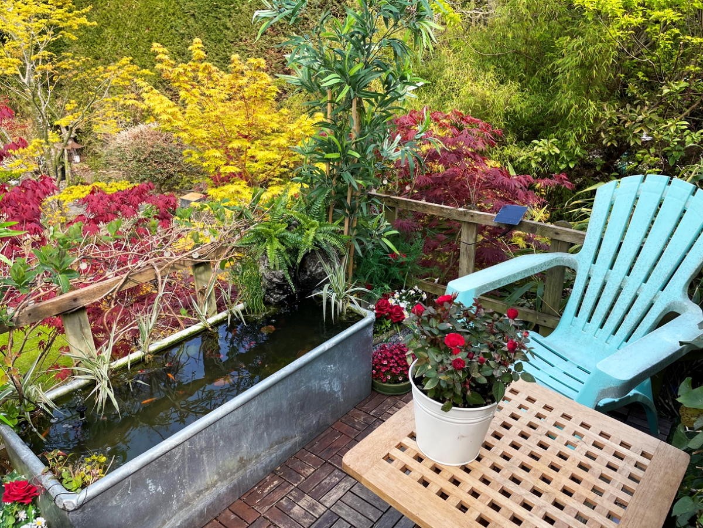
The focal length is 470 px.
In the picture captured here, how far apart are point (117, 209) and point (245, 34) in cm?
696

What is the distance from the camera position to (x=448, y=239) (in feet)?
9.50

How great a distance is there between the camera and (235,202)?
2484mm

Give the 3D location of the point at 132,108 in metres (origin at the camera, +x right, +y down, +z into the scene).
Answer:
(-3.88, -2.75, 8.37)

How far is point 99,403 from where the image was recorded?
171 centimetres

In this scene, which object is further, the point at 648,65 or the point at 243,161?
the point at 243,161

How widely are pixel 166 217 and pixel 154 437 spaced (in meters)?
1.44

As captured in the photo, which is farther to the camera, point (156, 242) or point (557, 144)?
point (557, 144)

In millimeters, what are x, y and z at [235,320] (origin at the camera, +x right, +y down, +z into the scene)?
(-571, 278, 2322)

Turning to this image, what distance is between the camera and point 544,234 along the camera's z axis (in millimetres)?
2369

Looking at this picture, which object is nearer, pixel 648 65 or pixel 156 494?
pixel 156 494

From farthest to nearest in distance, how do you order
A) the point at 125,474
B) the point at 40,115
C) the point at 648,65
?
the point at 40,115 > the point at 648,65 > the point at 125,474

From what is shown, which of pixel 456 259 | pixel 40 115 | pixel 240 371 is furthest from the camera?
pixel 40 115

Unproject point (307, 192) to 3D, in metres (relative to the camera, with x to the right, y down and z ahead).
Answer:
(-0.22, -0.36, 2.42)

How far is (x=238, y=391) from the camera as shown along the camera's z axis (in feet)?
6.13

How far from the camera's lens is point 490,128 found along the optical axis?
312 centimetres

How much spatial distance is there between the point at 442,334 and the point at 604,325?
132 cm

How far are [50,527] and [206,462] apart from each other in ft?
1.57

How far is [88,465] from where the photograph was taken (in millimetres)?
1424

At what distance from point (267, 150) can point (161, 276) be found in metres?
3.59

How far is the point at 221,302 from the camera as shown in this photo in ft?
9.05

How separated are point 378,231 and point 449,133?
0.85 m

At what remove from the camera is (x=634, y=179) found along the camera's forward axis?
212 centimetres
